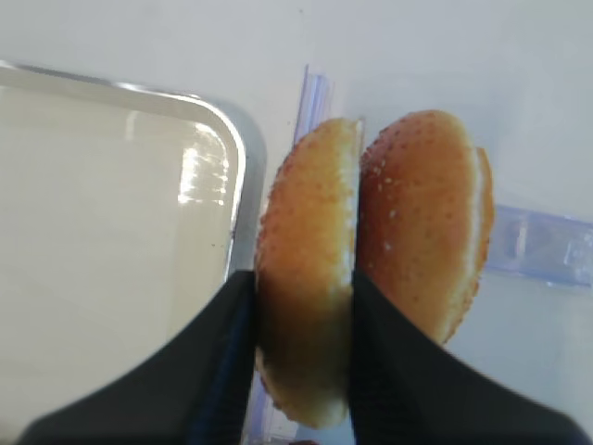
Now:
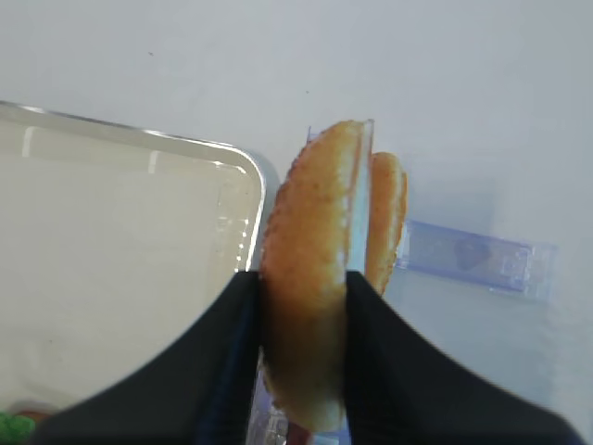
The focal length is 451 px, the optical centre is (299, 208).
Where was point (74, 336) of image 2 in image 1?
[4, 356]
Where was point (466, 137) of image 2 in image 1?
[526, 78]
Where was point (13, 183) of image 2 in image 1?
out of view
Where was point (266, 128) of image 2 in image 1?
[244, 69]
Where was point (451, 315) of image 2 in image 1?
[496, 318]
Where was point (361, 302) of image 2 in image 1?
on the gripper
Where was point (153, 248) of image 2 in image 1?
[97, 241]
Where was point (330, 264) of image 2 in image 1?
moved
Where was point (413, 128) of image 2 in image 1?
[453, 66]
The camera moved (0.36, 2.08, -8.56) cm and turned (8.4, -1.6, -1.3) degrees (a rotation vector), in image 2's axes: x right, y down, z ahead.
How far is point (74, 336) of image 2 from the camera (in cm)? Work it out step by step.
In image 1: (4, 356)
Lens distortion: small
Corrected for the turn = (4, 356) rotated by (-8.4, 1.6, 1.3) degrees = (1, 423)
Disparity in y = 423 - 336 = 87 px
Pixels from centre = 423 - 208 = 215 px
Depth = (focal length * move down - pixels from centre * move ahead) / disparity = (451 * 2.08 - 215 * (-8.56)) / 87 = (938.08 - (-1840.4)) / 87 = 2778.48 / 87 = 31.9 cm
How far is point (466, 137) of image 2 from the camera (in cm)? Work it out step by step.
In image 1: (526, 78)
Lens distortion: small
Corrected for the turn = (526, 78) rotated by (-8.4, 1.6, 1.3) degrees = (537, 151)
Disparity in x = 537 - 466 = 71 px
Pixels from centre = 537 - 299 = 238 px
Depth = (focal length * move right - pixels from centre * move ahead) / disparity = (451 * 0.36 - 238 * (-8.56)) / 71 = (162.36 - (-2037.28)) / 71 = 2199.64 / 71 = 31.0 cm
